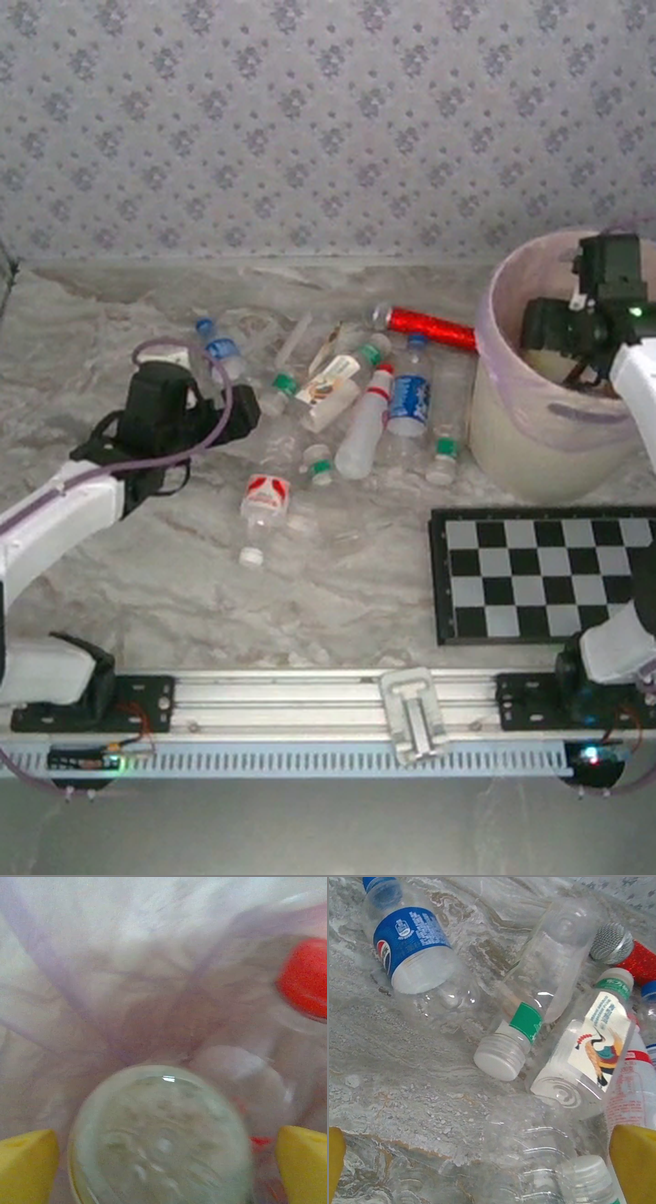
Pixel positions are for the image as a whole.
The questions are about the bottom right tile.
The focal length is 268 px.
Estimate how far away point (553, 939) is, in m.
0.271
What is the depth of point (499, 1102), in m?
0.240
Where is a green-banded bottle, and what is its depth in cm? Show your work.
Pixel: (530, 1007)
Edges: (510, 970), (567, 1006)
Span in pixels = √((567 − 510)² + (1006 − 970)²) = 67 px
Physical span ≈ 6.1 cm
Depth = focal length × physical span ÷ span in pixels = 268 × 6.1 ÷ 67 = 24.4 cm
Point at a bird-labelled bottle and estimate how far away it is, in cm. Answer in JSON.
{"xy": [591, 1044], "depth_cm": 22.1}
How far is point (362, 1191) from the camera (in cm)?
18.0
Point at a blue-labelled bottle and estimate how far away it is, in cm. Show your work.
Pixel: (415, 949)
Edges: (381, 961), (444, 933)
Span in pixels = √((444 − 381)² + (961 − 933)²) = 69 px
Physical span ≈ 5.3 cm
Depth = focal length × physical span ÷ span in pixels = 268 × 5.3 ÷ 69 = 20.6 cm
